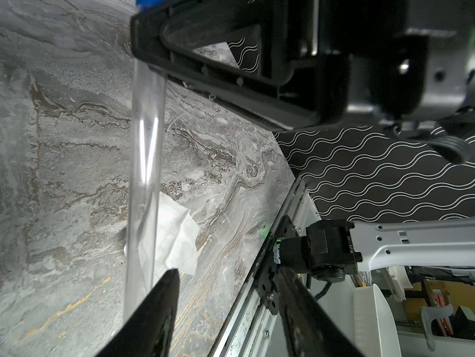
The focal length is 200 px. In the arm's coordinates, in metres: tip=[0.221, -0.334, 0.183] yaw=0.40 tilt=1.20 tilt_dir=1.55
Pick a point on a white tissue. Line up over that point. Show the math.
White tissue: at (175, 234)
Going straight down, the gripper lands at: (104, 291)
Gap right in the image: about 0.068 m
Gap up in the image: about 0.063 m
Image right, in the arm's axes = (cos(yaw), sin(yaw)) = (cos(0.40), sin(0.40)) = (0.921, 0.389)
Image up, in the arm's axes = (-sin(yaw), cos(yaw)) = (-0.389, 0.921)
Move = gap right * image right + gap up * image up = 0.068 * (0.921, 0.389) + 0.063 * (-0.389, 0.921) = (0.038, 0.084) m
Goal = tip + move = (0.221, -0.334) + (0.038, 0.084) = (0.259, -0.250) m
Distance to move = sqrt(0.038^2 + 0.084^2) = 0.092 m
Lined up before the move (within 0.02 m)? 0.092 >= 0.02, so no
